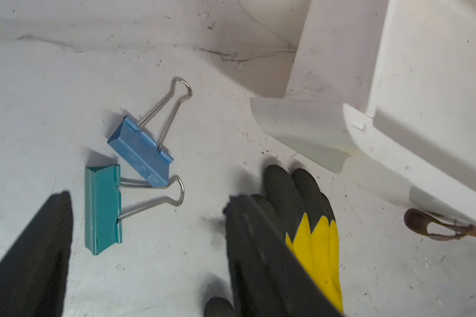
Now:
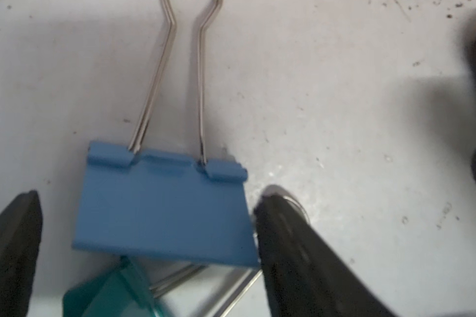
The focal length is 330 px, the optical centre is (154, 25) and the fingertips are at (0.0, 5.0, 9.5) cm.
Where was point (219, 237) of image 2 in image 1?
[156, 176]
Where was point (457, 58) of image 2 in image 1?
[259, 170]
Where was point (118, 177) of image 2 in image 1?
[131, 132]
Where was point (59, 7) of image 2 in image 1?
[139, 63]
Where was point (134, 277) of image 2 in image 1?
[118, 172]
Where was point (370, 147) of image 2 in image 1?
[216, 183]
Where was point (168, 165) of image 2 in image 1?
[150, 139]
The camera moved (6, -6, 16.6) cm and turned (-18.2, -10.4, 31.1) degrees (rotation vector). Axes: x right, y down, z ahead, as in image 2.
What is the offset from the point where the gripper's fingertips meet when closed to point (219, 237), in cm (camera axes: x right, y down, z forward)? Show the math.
In image 1: (156, 176)
Lens distortion: small
Corrected for the turn = (156, 176) rotated by (18.2, 10.4, -31.1) degrees = (259, 33)
Parallax in y = 33 - 237 = -204 px
Pixels from centre = 33 - 25 = 8 px
Depth = (focal length * move down - pixels from centre * move ahead) / parallax = (330 * (-6) - 8 * 16.6) / (-204) = (-1980 - 132.8) / (-204) = -2112.8 / (-204) = 10.4 cm
Right of the camera ~ 2.0 cm
Down from the camera ~ 6.3 cm
From the fingertips = (right, down, depth) - fingertips = (2.0, 6.3, 10.4) - (0.0, 5.0, 9.5) = (2.0, 1.3, 0.9) cm
Would closing now pinch that exact spot? maybe
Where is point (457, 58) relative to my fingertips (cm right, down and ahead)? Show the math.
In image 1: (259, 170)
Lens distortion: small, but non-square pixels can throw off triangulation
Depth ~ 12.1 cm
Right of the camera = (x - centre x) * depth / focal length = (457 - 154) * 12.1 / 330 = 11.1 cm
Down from the camera = (y - centre y) * depth / focal length = (58 - 25) * 12.1 / 330 = 1.2 cm
From the fingertips = (right, down, depth) - fingertips = (11.1, 1.2, 12.1) - (0.0, 5.0, 9.5) = (11.1, -3.8, 2.6) cm
Would closing now pinch that exact spot? no
